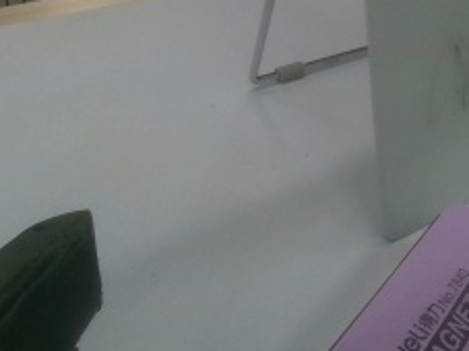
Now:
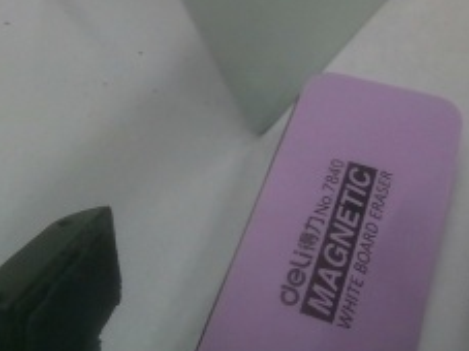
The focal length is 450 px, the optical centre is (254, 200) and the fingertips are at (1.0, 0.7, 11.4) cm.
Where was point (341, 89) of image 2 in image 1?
out of view
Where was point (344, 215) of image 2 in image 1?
[462, 312]
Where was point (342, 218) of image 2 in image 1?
[460, 313]
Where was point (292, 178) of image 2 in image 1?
[422, 270]
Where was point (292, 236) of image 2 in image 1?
[414, 313]
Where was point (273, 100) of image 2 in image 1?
[412, 216]
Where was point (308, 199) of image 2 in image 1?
[434, 290]
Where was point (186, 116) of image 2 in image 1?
[331, 210]
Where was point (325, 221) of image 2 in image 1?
[445, 311]
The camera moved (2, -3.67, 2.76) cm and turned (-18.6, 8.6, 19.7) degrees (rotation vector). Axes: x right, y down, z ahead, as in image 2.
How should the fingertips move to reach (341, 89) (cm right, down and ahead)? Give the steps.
In image 1: out of view, so can't triangulate
Depth ≈ 14.4 cm
Right of the camera = (x − centre x) × depth ÷ focal length = (341 − 254) × 14.4 ÷ 450 = 2.8 cm
Down from the camera = (y − centre y) × depth ÷ focal length = (89 − 200) × 14.4 ÷ 450 = -3.6 cm
From the fingertips = (right, down, depth) − fingertips = (2.8, -3.6, 14.4) − (1.0, 0.7, 11.4) = (1.8, -4.3, 3.0) cm
Between the fingers? no
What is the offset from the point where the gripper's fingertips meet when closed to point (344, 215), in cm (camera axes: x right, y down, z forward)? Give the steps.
In image 1: (462, 312)
Lens distortion: small
With the camera's turn undone = (462, 312) rotated by (18.6, -8.6, -19.7) degrees = (384, 103)
Shift in y = 103 − 215 = -112 px
Pixels from centre = 103 − 200 = -97 px
Depth = (focal length × move down − pixels from centre × move ahead) ÷ shift = (450 × (-3.67) − (-97) × 2.76) ÷ (-112) = (-1651.5 − (-267.72)) ÷ (-112) = -1383.78 ÷ (-112) = 12.4 cm
Right of the camera = (x − centre x) × depth ÷ focal length = (344 − 254) × 12.4 ÷ 450 = 2.5 cm
Down from the camera = (y − centre y) × depth ÷ focal length = (215 − 200) × 12.4 ÷ 450 = 0.4 cm
From the fingertips = (right, down, depth) − fingertips = (2.5, 0.4, 12.4) − (1.0, 0.7, 11.4) = (1.5, -0.3, 1.0) cm
Between the fingers? maybe
